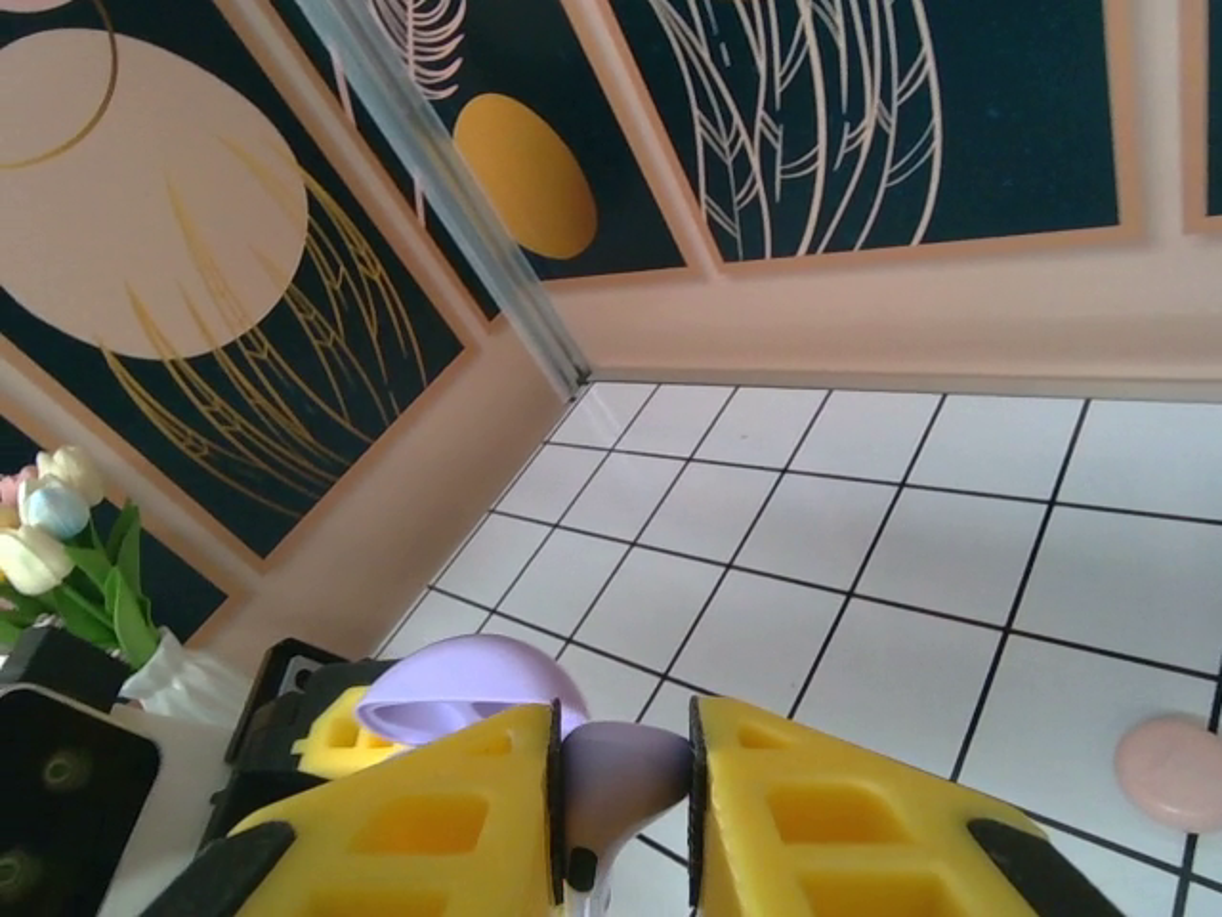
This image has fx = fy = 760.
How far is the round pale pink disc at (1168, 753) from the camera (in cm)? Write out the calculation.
Actual size ≈ 5.0 cm
Edge pixels: (1168, 715), (1168, 826)
Size in the image = 826 - 715 = 111 px
Distance from the camera = focal length × actual size / size in the image = 760 × 5.0 / 111 = 34.2 cm
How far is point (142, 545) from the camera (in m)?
0.63
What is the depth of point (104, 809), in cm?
15.5
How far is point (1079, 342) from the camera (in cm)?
54.0
